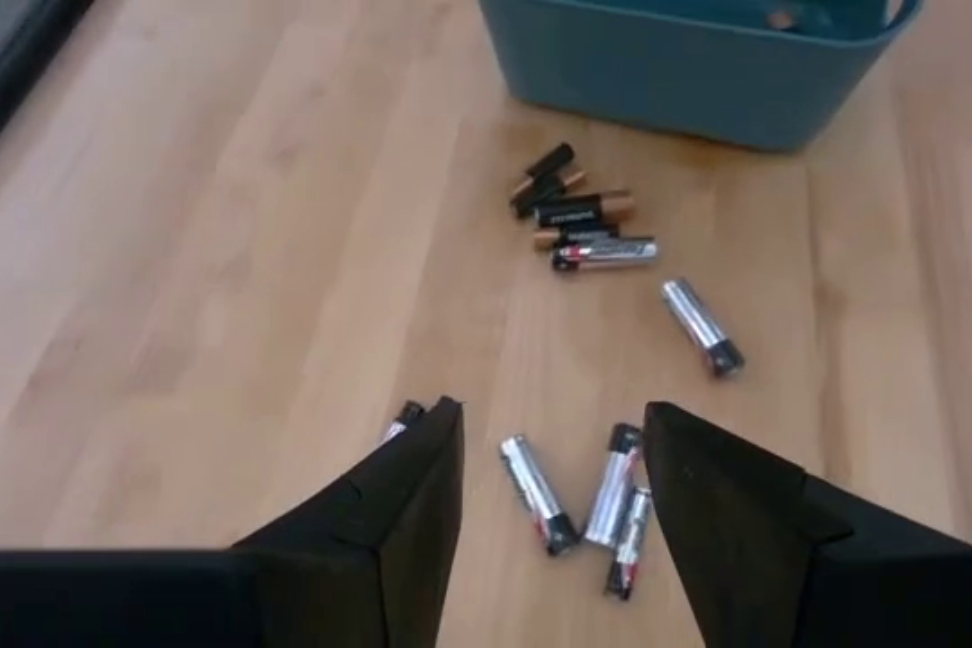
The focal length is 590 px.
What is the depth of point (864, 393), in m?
0.248
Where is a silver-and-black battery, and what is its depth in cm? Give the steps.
Pixel: (537, 497)
Opposite edges: (509, 440), (566, 550)
Size in the image = √((566 − 509)² + (550 − 440)²) = 124 px
Actual size ≈ 4.8 cm
Distance = focal length × actual size ÷ size in the image = 590 × 4.8 ÷ 124 = 22.8 cm
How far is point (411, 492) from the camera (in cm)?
7.0
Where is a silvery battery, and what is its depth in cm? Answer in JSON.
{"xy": [625, 560], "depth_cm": 22.1}
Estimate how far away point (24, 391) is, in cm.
28.7
